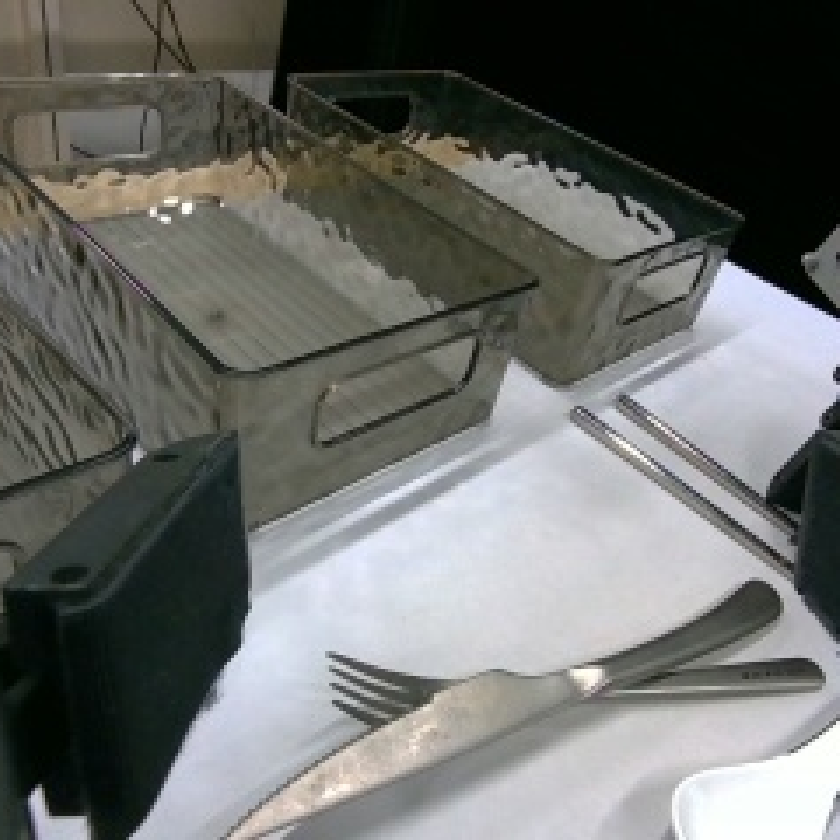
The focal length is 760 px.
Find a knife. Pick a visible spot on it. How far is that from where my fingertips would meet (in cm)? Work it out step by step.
Where the fingertips would meet: at (530, 470), depth ≈ 11.4 cm
Knife: at (495, 701), depth ≈ 23.3 cm
Forward = object depth - fingertip depth = 23.3 - 11.4 = 11.9 cm
Right of the fingertips ≈ 0.0 cm
Down from the fingertips ≈ 7.9 cm
Straight-line distance = √(forward² + right² + down²) = √(11.9² + 0.0² + 7.9²) = 14.3 cm
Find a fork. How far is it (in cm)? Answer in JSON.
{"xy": [386, 691], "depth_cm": 24.3}
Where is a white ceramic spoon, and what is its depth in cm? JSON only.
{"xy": [761, 799], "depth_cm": 23.5}
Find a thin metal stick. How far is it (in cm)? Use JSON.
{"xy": [586, 421], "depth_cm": 38.5}
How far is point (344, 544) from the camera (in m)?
0.29
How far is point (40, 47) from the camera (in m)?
1.05
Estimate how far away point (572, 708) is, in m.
0.25
